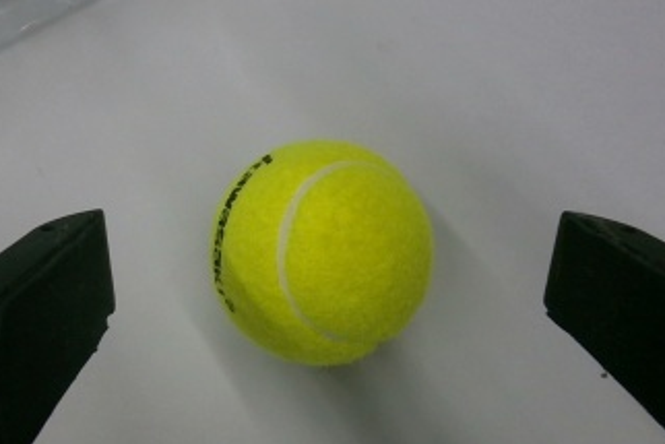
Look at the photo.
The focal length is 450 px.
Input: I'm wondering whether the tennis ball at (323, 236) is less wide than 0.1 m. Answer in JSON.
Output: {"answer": true}
